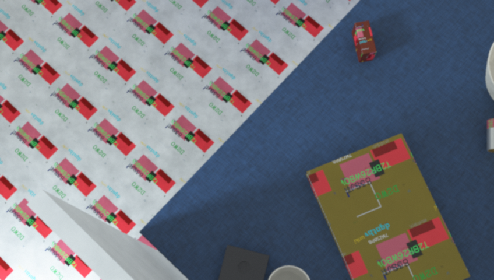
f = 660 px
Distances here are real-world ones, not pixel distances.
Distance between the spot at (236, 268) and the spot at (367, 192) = 9.2 inches
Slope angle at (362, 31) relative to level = 0°
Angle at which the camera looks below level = 76°
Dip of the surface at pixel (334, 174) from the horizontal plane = 0°
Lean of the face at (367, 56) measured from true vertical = 0°
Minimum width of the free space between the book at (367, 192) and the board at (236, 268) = 4.1 inches
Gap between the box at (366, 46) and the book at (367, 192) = 5.3 inches
